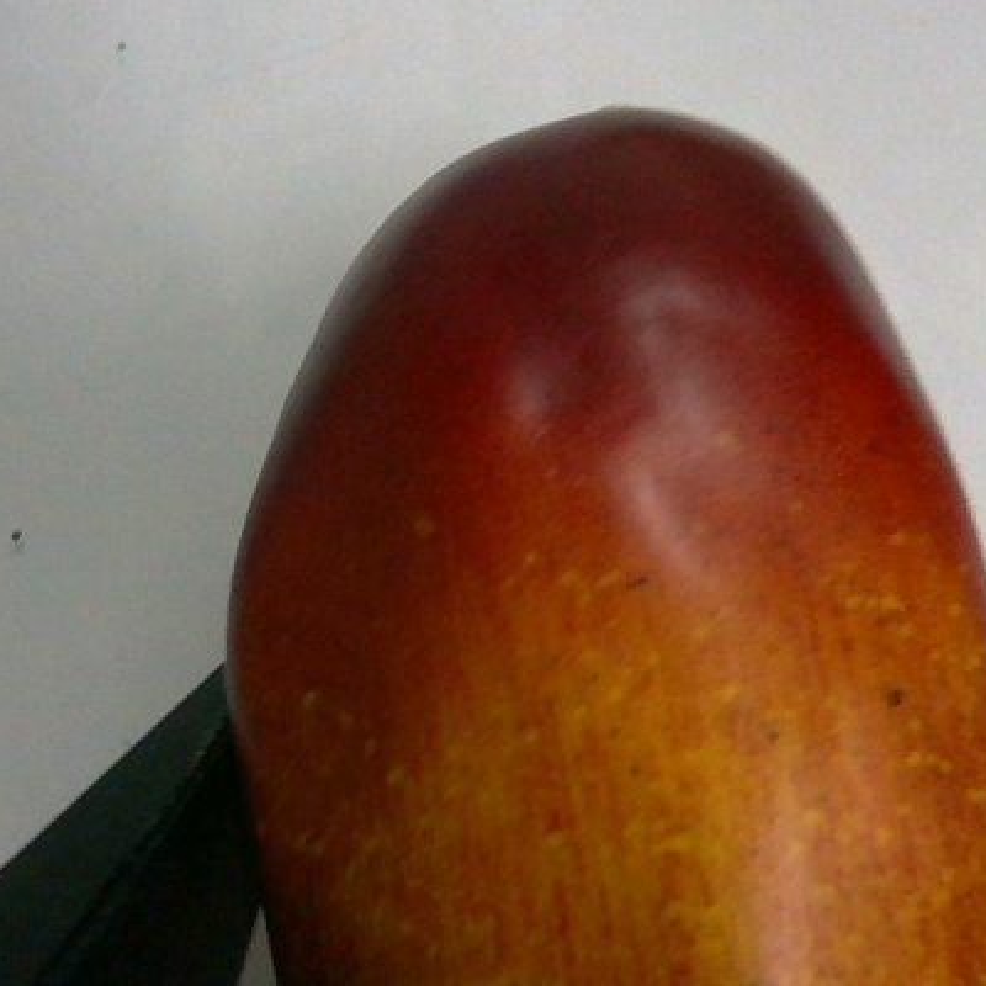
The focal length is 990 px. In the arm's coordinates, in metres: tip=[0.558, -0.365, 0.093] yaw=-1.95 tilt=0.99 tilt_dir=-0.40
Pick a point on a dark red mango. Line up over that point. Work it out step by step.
Dark red mango: at (617, 619)
Going straight down, the gripper lands at: (654, 636)
Offset right in the picture ≈ -0.007 m
Offset up in the picture ≈ -0.008 m
Picture right, in the arm's axes = (cos(yaw), sin(yaw)) = (cos(-1.95), sin(-1.95)) = (-0.370, -0.929)
Picture up, in the arm's axes = (-sin(yaw), cos(yaw)) = (0.929, -0.370)
Move = offset right × picture right + offset up × picture up = -0.007 × (-0.370, -0.929) + (-0.008) × (0.929, -0.370) = (-0.005, 0.009) m
Goal = tip + move = (0.558, -0.365) + (-0.005, 0.009) = (0.553, -0.356) m
Distance to move = √((-0.005)² + 0.009²) = 0.010 m
Lined up to begin with (within 0.02 m)? 0.010 < 0.02, so yes
